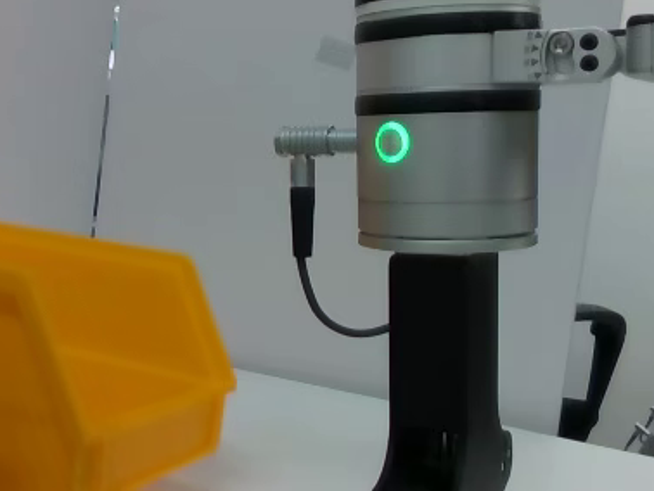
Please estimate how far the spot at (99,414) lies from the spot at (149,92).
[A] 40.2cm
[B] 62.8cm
[A] 40.2cm
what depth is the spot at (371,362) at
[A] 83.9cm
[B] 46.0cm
[A] 83.9cm
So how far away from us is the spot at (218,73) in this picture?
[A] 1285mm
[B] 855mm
[B] 855mm
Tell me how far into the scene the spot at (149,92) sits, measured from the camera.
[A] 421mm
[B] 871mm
[B] 871mm
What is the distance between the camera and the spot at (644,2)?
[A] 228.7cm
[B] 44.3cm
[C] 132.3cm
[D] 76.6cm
[A] 228.7cm
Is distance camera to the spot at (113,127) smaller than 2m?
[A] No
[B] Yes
[B] Yes
